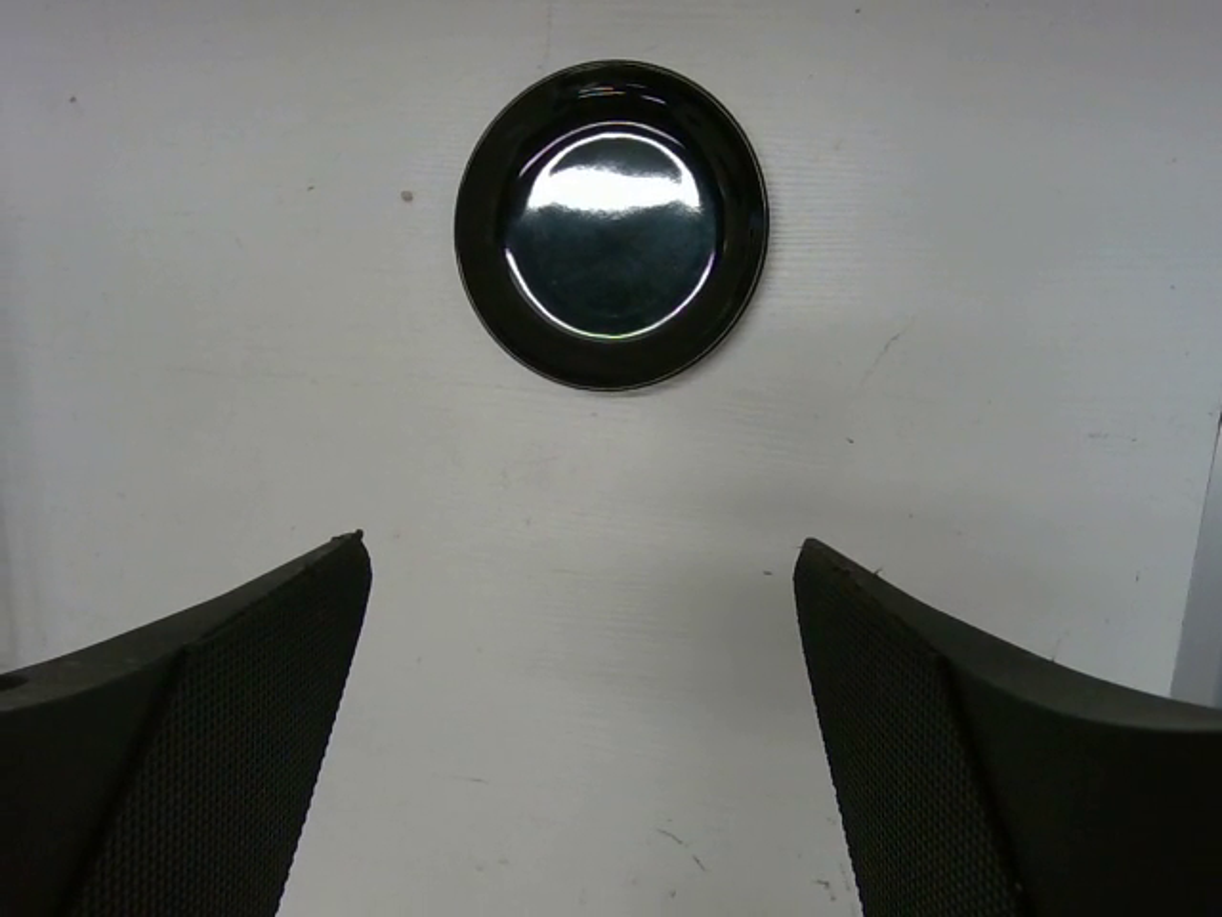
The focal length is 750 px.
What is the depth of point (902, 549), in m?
0.363
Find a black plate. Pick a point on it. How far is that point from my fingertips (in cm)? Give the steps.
Where the fingertips would meet: at (579, 553), depth ≈ 14.9 cm
Black plate: at (613, 211), depth ≈ 35.8 cm
Forward = object depth − fingertip depth = 35.8 − 14.9 = 20.9 cm
Right of the fingertips ≈ 0.7 cm
Down from the fingertips ≈ -14.1 cm
Straight-line distance = √(forward² + right² + down²) = √(20.9² + 0.7² + (-14.1)²) = 25.2 cm
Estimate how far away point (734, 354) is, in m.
0.365
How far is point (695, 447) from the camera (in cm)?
37.6
